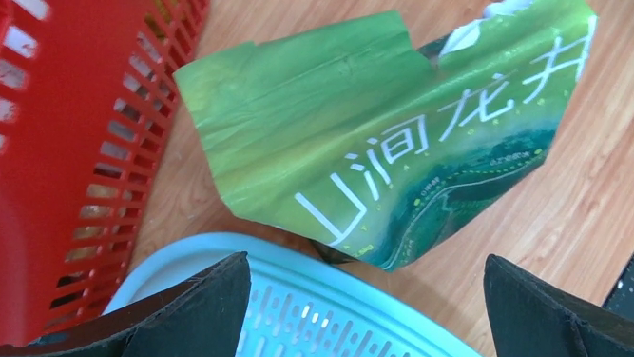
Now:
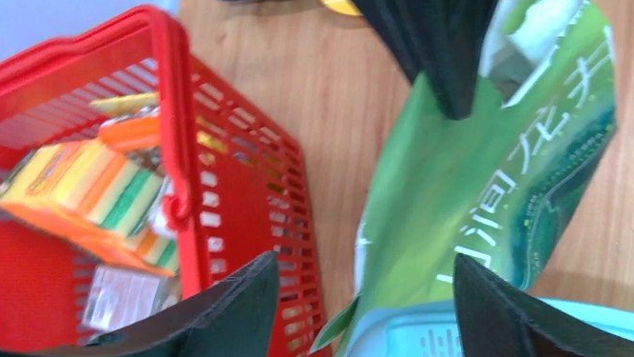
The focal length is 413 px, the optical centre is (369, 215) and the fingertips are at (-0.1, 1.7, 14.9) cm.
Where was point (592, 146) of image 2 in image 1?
[515, 163]
